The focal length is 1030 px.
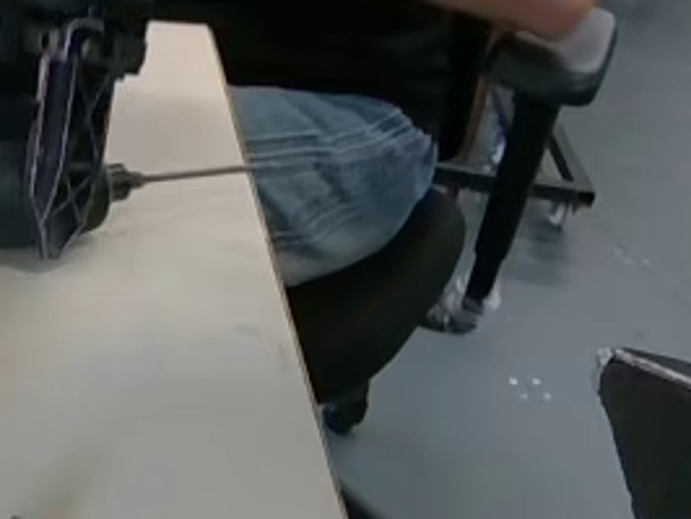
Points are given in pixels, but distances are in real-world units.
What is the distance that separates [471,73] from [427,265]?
182 mm

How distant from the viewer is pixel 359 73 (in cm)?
90.4

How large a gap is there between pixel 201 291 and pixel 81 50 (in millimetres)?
99

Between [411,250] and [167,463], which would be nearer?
[167,463]

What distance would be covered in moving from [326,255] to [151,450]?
0.632 m

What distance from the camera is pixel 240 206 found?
0.453 metres

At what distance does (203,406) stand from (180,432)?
15mm

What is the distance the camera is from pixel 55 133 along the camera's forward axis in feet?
1.151

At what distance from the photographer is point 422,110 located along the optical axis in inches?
37.79

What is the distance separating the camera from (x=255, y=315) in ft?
1.233

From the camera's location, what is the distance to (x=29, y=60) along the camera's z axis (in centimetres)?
35.9

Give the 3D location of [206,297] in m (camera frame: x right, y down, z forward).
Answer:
(-0.052, 0.014, 0.380)

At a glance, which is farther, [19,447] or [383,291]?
[383,291]

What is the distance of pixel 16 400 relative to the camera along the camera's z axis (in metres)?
0.305

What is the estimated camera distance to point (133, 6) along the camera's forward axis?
1.177 ft

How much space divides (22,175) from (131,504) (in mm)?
149

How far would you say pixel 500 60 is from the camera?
34.41 inches

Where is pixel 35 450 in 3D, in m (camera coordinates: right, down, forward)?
(-0.091, 0.056, 0.288)

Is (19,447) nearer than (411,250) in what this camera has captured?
Yes

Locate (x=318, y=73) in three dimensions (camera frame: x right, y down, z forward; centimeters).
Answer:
(-2.6, -15.8, 89.4)

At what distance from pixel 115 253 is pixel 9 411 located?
109 mm
